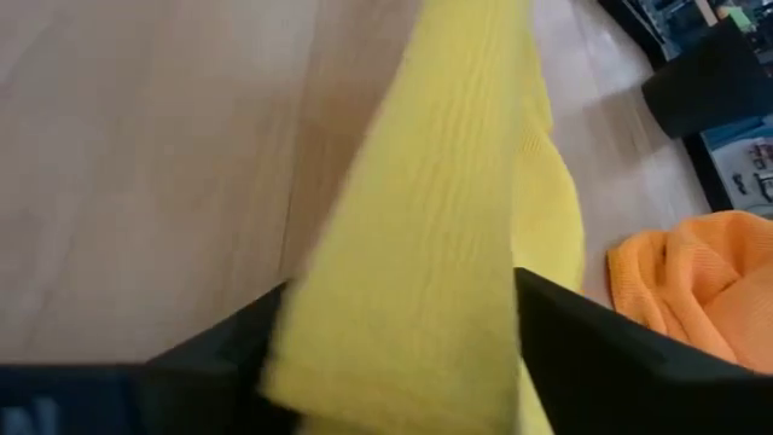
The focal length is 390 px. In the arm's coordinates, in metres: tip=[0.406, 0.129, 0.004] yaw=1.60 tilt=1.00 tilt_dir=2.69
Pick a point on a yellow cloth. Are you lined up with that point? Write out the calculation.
Yellow cloth: pixel (422, 242)
Going straight down, the gripper lands at: (422, 282)
Error right in the picture: about -0.019 m
Error up in the picture: about 0.000 m
Picture right, in the arm's axes = (cos(yaw), sin(yaw)) = (cos(1.60), sin(1.60)) = (-0.029, 1.000)
Picture up, in the arm's axes = (-sin(yaw), cos(yaw)) = (-1.000, -0.029)
Move = error right * picture right + error up * picture up = -0.019 * (-0.029, 1.000) + 0.000 * (-1.000, -0.029) = (0.001, -0.019) m
Goal = tip + move = (0.406, 0.129) + (0.001, -0.019) = (0.407, 0.110) m
Distance to move = sqrt(0.001^2 + (-0.019)^2) = 0.019 m
Lined up (within 0.02 m)? 0.019 < 0.02, so yes
